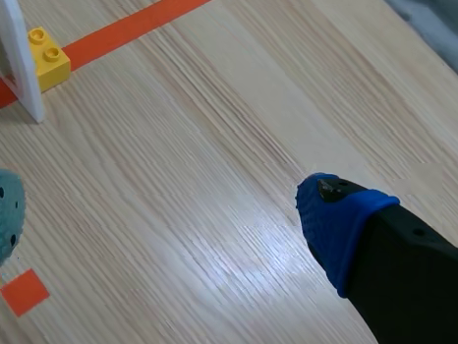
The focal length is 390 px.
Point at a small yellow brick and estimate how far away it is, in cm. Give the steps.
Pixel: (51, 61)
Edges: (43, 29), (57, 83)
Size in pixels = √((57 − 43)² + (83 − 29)²) = 56 px
Real size ≈ 3.5 cm
Distance from the camera = focal length × real size ÷ size in pixels = 390 × 3.5 ÷ 56 = 24.4 cm
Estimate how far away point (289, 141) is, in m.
0.289
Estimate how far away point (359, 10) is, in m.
0.356
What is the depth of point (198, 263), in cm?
24.2
